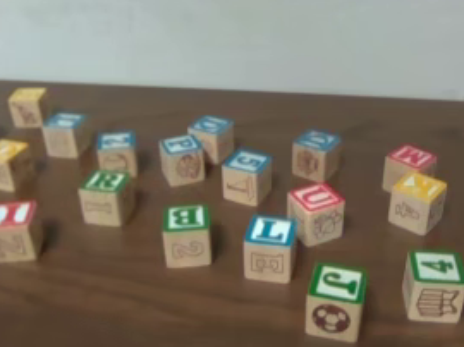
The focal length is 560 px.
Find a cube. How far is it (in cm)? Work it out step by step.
Position in the image: (337, 286)
Endpoints: (329, 337), (341, 267)
Size in pixels = √((341 − 329)² + (337 − 267)²) = 71 px
Actual size ≈ 4.0 cm
Depth = focal length × actual size / size in pixels = 560 × 4.0 / 71 = 31.5 cm
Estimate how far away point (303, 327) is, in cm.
32.7
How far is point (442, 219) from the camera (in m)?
0.417
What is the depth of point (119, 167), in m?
0.463
